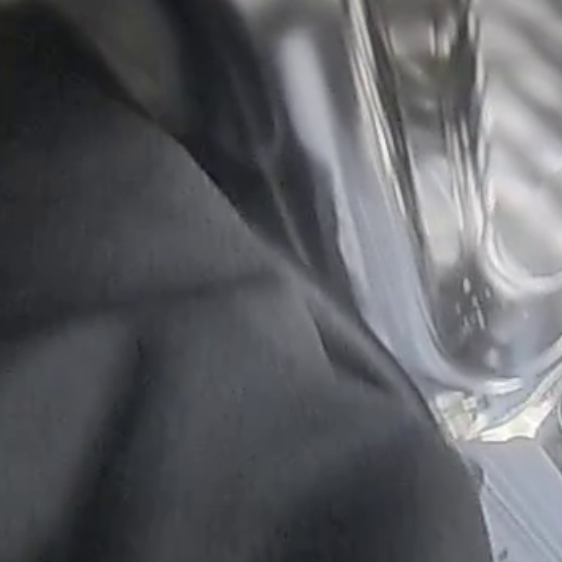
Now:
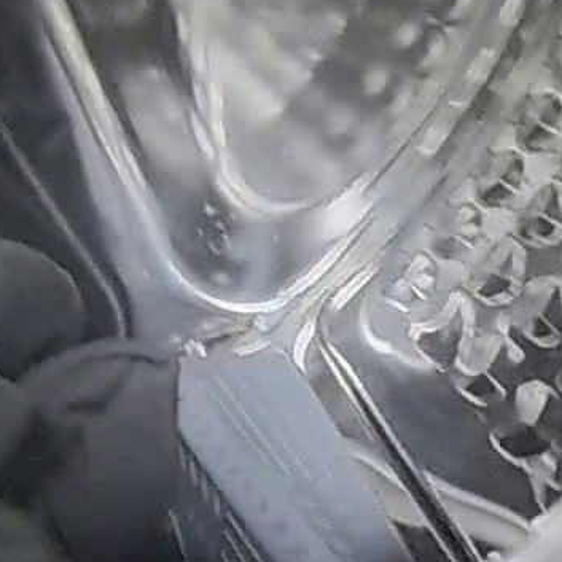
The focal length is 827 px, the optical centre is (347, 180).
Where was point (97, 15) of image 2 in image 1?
[399, 74]
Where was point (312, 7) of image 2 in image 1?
out of view
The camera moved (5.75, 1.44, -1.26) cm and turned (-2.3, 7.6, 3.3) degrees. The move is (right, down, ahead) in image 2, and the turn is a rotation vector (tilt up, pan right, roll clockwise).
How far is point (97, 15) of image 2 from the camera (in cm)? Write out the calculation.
In image 1: (399, 74)
Lens distortion: too large to triangulate
Depth ≈ 25.2 cm
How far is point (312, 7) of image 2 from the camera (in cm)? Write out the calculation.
In image 1: out of view, so can't triangulate
Depth ≈ 30.9 cm
